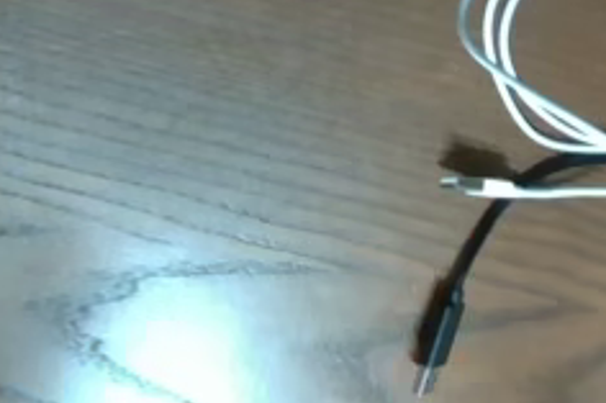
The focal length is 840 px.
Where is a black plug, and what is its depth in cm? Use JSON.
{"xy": [445, 306], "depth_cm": 33.8}
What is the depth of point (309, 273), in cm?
32.6
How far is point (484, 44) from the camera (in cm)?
31.5
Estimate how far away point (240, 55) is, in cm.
29.8
